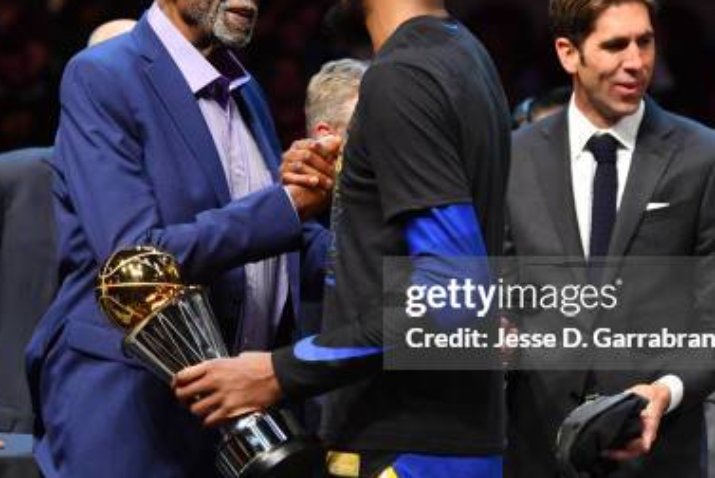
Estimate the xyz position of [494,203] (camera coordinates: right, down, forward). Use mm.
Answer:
(230, -59, 6326)

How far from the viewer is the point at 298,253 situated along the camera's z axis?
738 cm

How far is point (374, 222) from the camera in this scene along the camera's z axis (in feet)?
20.4

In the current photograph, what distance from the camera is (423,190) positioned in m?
6.05

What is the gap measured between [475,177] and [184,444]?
100 cm

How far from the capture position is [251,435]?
6330mm

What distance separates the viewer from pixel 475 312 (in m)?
6.12

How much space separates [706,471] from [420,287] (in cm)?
182

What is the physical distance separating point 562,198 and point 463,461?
1.58m

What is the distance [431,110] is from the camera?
240 inches

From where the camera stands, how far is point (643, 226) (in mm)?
7559

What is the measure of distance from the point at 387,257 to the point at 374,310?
0.09 metres

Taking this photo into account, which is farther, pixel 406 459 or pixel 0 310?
pixel 0 310

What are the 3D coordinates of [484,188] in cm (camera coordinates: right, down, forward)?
(21, -8, 627)

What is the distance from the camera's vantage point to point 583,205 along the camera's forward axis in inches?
303

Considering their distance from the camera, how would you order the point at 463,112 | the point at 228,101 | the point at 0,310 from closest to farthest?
1. the point at 463,112
2. the point at 228,101
3. the point at 0,310

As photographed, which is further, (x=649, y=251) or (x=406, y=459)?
(x=649, y=251)

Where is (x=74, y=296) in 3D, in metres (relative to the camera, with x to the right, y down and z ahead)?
(-0.53, 0.11, 7.02)

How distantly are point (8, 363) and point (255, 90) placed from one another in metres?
1.96

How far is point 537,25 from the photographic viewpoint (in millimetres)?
20554

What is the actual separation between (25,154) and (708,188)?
240cm

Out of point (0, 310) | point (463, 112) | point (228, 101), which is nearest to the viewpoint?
point (463, 112)

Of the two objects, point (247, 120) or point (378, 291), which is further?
point (247, 120)
